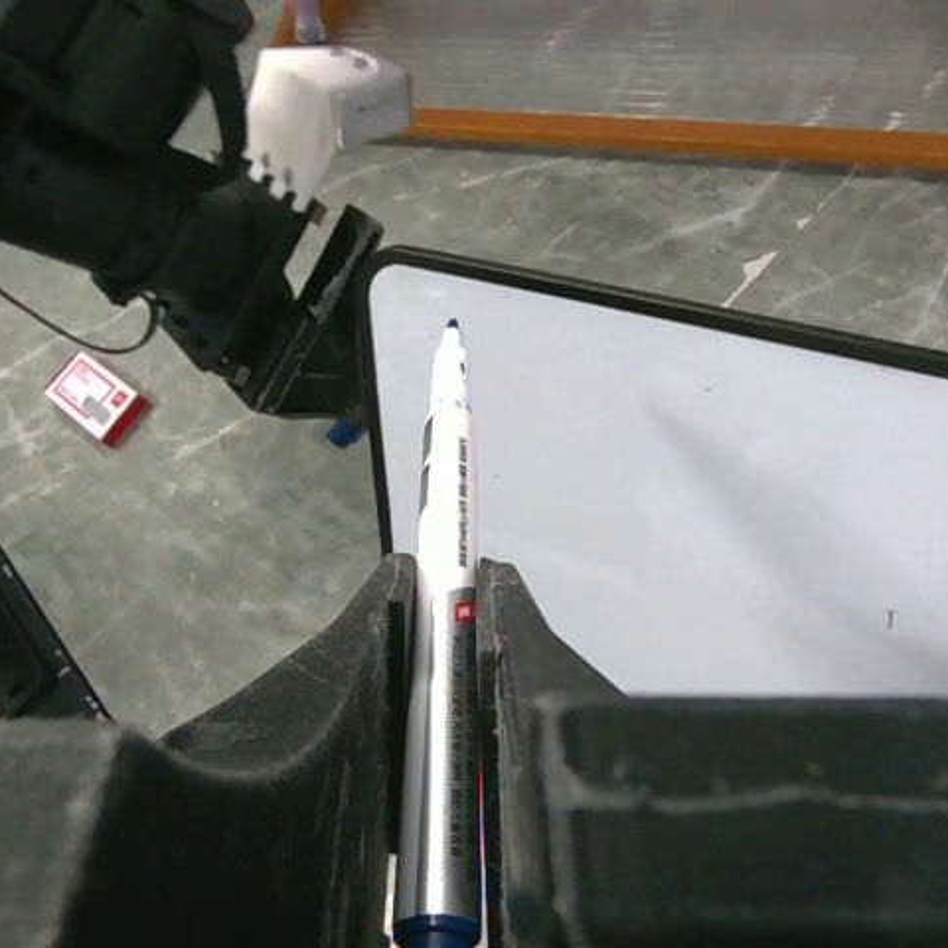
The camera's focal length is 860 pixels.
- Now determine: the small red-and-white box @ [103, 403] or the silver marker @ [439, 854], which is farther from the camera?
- the small red-and-white box
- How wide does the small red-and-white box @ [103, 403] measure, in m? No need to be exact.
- approx. 0.04 m
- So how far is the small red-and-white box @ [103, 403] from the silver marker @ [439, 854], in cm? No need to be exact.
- approx. 50 cm
